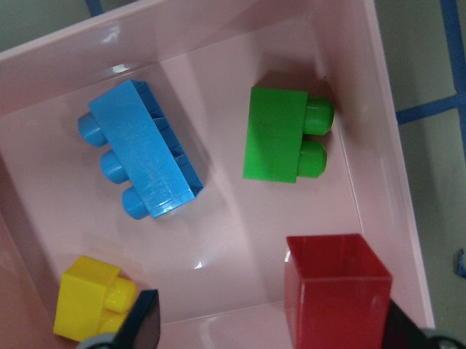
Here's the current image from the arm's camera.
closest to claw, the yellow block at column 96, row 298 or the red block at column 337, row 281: red block
